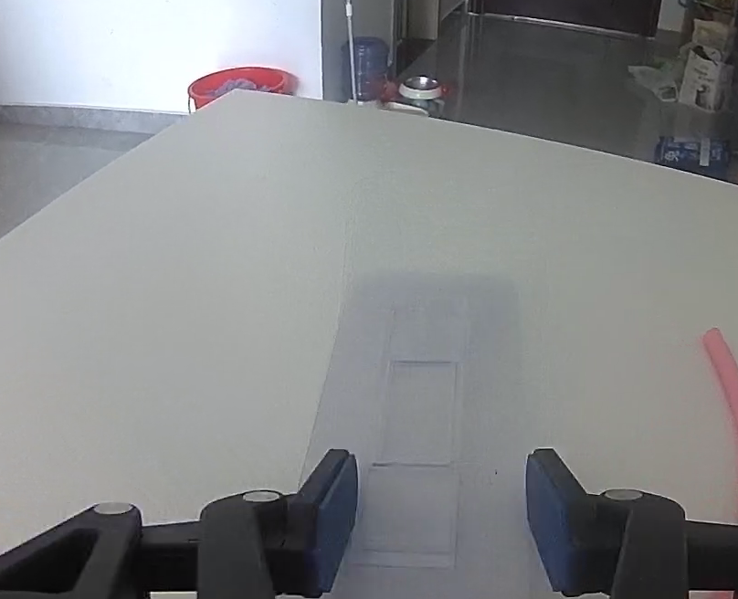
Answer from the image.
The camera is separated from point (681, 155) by 88.3 inches.
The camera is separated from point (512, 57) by 126.5 inches.
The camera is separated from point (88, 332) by 8.6 inches.
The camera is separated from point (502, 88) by 113.3 inches.
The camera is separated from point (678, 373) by 7.8 inches.
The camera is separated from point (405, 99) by 92.5 inches.
